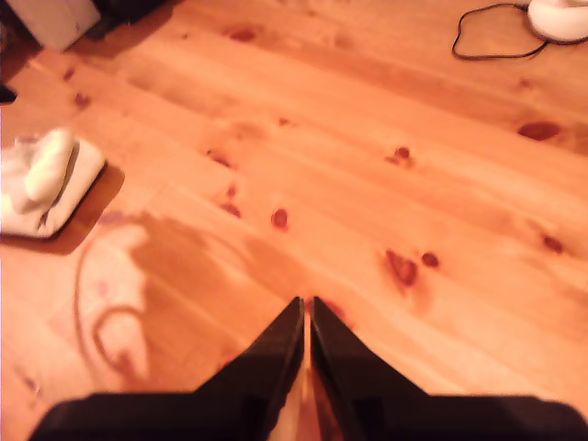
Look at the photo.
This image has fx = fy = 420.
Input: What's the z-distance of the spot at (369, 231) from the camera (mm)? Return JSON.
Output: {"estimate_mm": 408}
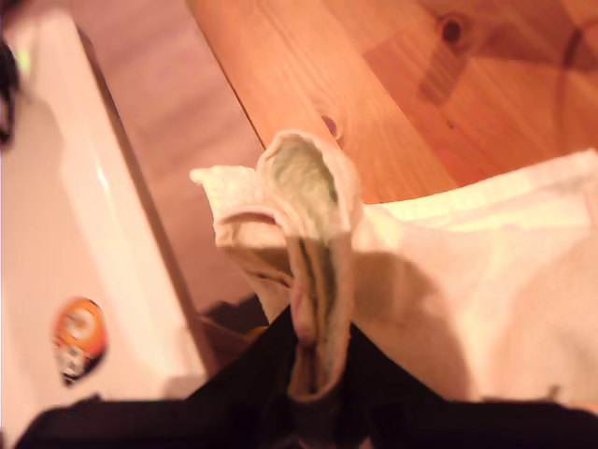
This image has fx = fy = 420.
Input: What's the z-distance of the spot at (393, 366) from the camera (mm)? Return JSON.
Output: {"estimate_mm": 91}
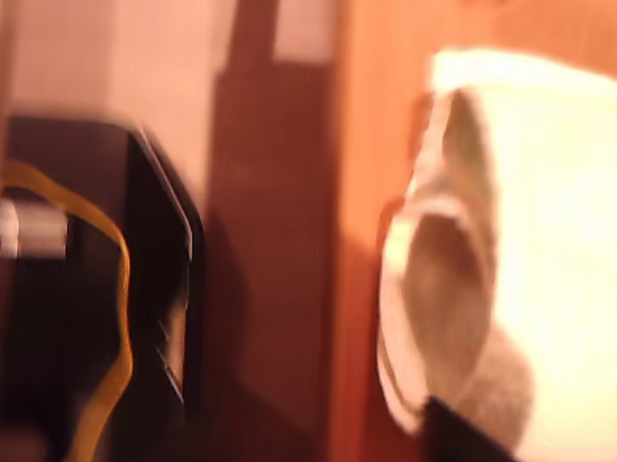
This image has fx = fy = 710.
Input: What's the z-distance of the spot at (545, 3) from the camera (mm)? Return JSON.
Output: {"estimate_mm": 213}
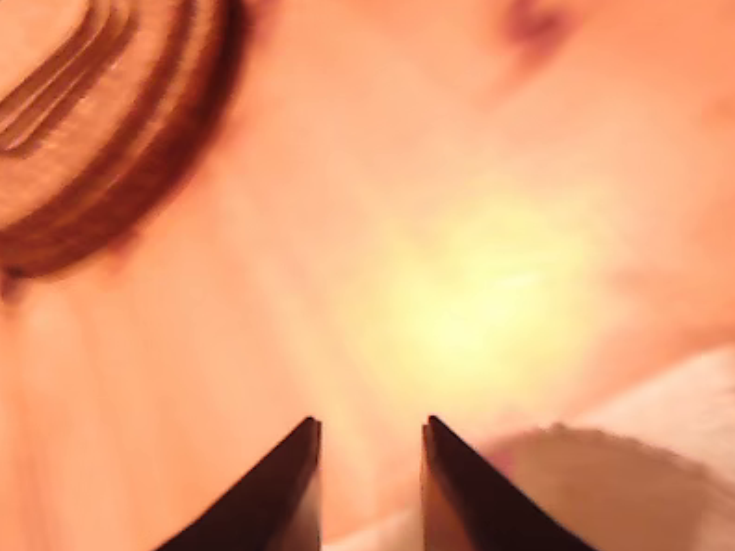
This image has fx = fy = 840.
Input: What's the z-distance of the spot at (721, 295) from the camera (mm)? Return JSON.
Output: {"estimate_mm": 222}
